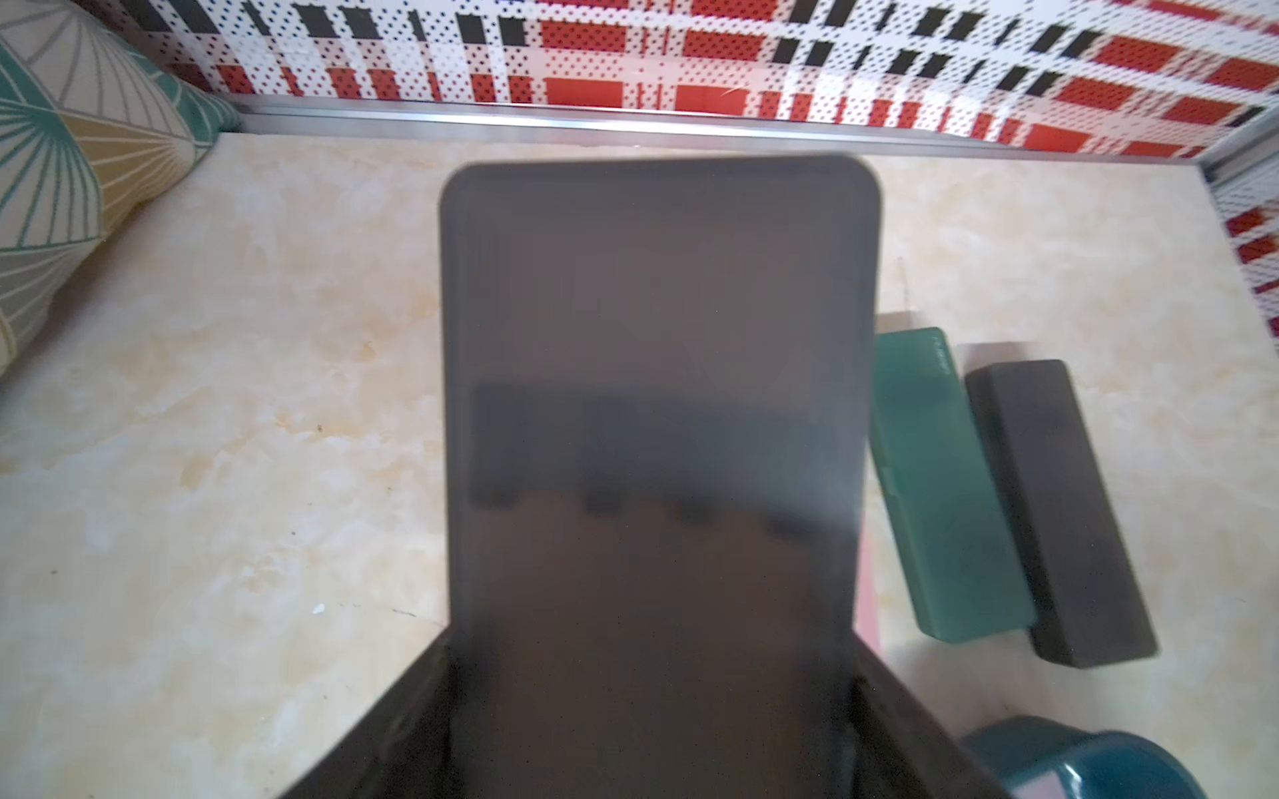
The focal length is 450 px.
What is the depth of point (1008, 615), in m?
0.287
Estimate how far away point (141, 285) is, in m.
0.290
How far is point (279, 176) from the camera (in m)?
0.322
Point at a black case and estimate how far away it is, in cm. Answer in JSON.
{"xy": [1090, 628], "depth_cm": 29.2}
